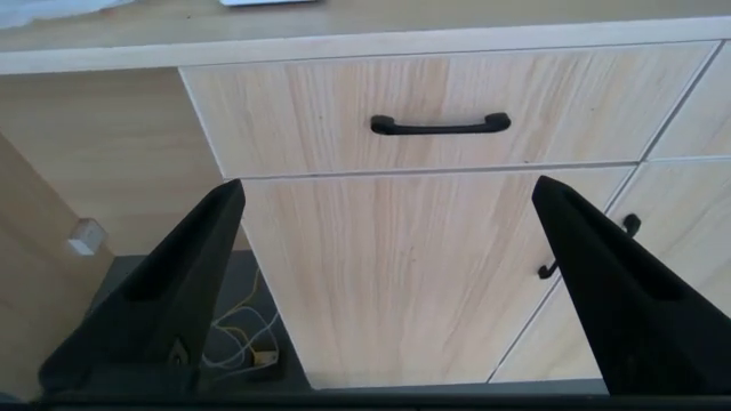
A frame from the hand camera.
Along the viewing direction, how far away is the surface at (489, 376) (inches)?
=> 38.9 inches
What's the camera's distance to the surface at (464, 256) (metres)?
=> 0.582 metres
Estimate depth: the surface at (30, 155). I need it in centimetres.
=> 93.1 centimetres
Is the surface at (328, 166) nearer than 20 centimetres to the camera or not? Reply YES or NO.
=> NO
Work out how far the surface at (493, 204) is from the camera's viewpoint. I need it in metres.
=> 0.497 metres
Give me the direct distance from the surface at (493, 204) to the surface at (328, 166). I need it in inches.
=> 9.1 inches
